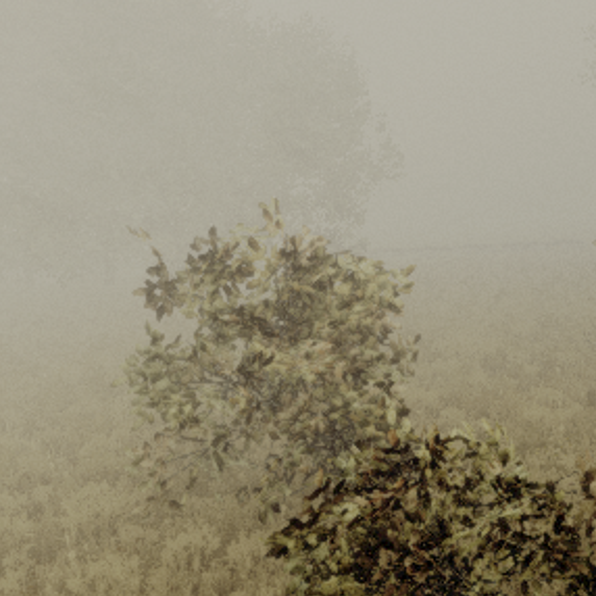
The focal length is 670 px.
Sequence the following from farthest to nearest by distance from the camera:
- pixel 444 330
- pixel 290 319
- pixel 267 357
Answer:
pixel 444 330, pixel 290 319, pixel 267 357

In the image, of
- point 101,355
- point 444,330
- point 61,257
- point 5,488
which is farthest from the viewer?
point 61,257

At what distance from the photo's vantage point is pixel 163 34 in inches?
1148

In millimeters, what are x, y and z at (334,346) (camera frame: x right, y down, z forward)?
(448, 510, 7381)

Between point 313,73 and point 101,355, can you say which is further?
point 313,73

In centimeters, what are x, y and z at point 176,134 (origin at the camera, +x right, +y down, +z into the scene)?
(-471, -681, 2858)

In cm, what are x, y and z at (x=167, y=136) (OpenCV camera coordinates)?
(-537, -716, 3053)

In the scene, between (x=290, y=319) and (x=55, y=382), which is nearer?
(x=290, y=319)

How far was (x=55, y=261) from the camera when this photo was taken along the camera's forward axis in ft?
92.5

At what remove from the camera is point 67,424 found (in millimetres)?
12138

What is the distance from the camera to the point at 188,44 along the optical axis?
30907 millimetres

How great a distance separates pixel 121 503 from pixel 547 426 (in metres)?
5.89

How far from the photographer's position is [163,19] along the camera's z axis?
28.8 meters

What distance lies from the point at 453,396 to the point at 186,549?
233 inches

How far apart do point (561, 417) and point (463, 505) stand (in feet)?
21.2

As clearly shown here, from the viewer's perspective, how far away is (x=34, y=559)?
8238 mm

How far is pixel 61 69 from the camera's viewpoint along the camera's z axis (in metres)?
30.8

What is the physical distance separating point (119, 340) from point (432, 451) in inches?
685

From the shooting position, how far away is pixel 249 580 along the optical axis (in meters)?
6.96

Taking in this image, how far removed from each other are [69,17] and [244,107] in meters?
7.82

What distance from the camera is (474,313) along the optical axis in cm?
2018

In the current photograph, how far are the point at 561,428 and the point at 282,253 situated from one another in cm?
559

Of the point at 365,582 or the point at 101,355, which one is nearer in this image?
the point at 365,582
